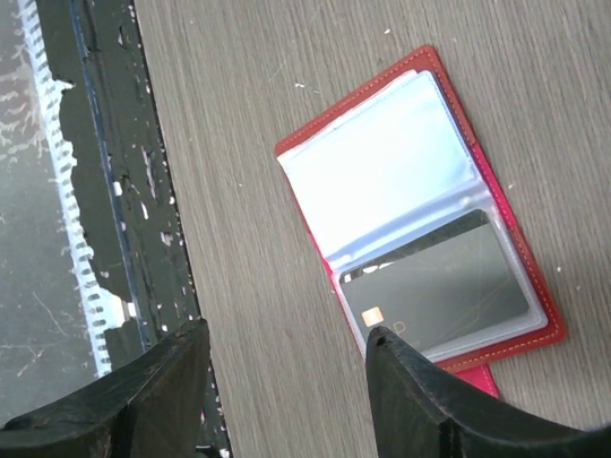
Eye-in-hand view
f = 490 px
Input: Which way should the card holder at pixel 402,202 be pushed to move it toward the nearest side edge of the photo, right or left?
Output: right
Input: If the gripper needs to retreat from the grey credit card at pixel 439,291, does it go left or right from the camera's viewpoint?
Output: left
